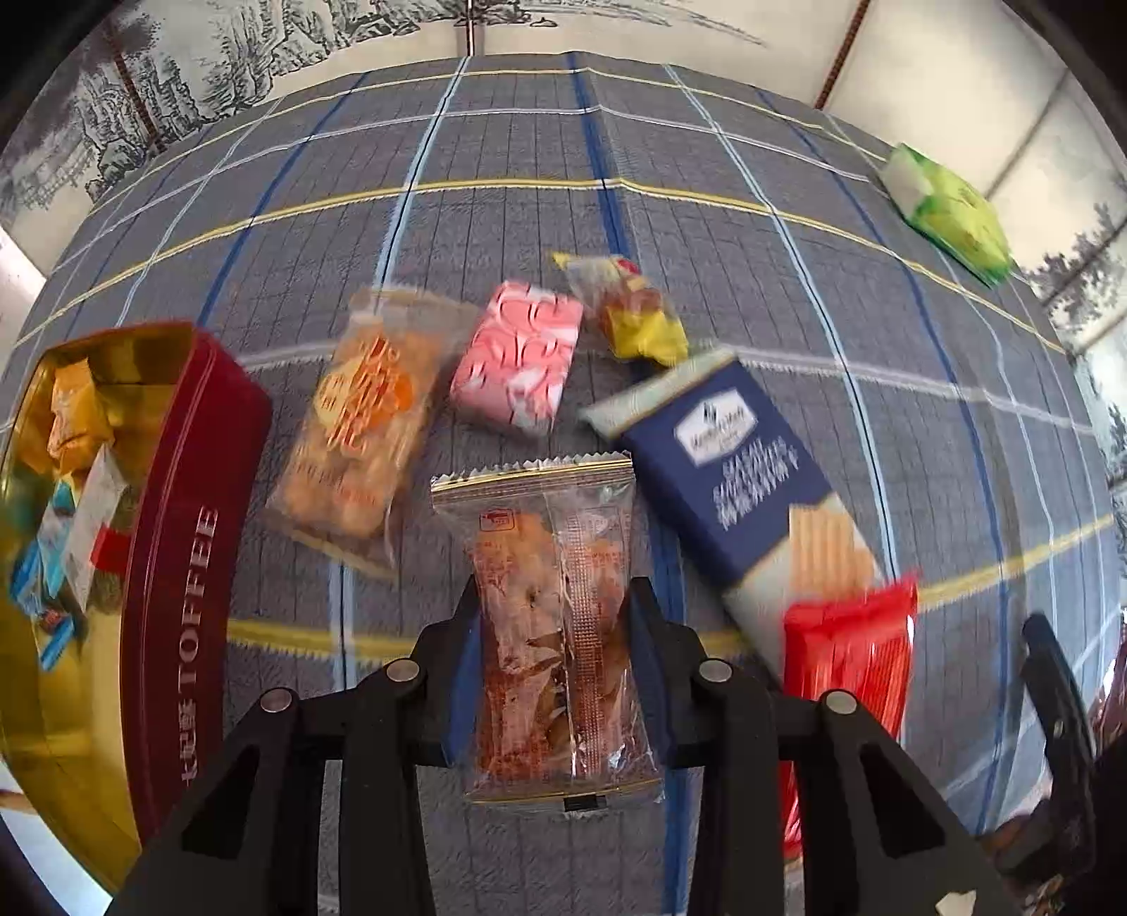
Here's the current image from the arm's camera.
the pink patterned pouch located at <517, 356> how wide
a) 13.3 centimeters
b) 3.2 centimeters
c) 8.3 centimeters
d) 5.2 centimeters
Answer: b)
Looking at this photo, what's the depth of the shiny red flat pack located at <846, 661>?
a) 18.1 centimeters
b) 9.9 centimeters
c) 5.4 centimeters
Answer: b)
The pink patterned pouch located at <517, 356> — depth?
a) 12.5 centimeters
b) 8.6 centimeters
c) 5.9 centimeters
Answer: a)
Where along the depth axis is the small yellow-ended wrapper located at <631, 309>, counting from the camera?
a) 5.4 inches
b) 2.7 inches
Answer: a)
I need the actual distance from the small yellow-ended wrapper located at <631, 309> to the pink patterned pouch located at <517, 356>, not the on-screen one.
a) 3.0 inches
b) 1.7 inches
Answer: b)
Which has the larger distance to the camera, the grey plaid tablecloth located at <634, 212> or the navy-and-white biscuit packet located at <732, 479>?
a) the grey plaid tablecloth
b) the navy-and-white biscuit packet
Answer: a)
